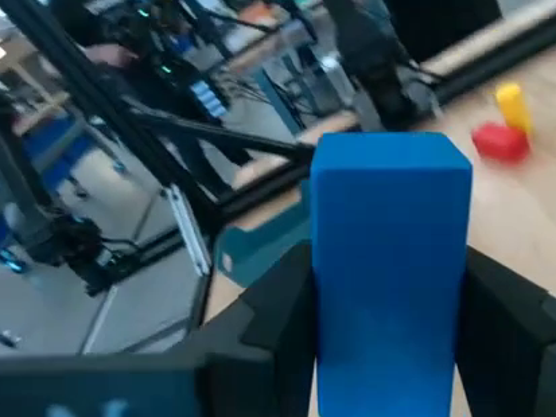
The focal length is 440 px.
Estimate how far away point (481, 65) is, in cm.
68.6
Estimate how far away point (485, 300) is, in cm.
7.8
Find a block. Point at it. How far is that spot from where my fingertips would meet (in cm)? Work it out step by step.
Where the fingertips would meet: pixel (384, 258), depth ≈ 10.9 cm
Block: pixel (391, 178), depth ≈ 7.9 cm
Ahead = object depth − fingertip depth = 7.9 − 10.9 = -3.0 cm
Right of the fingertips ≈ -0.2 cm
Down from the fingertips ≈ -2.0 cm
Distance = √(ahead² + right² + down²) = √((-3.0)² + (-0.2)² + (-2.0)²) = 3.6 cm
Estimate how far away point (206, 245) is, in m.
0.694
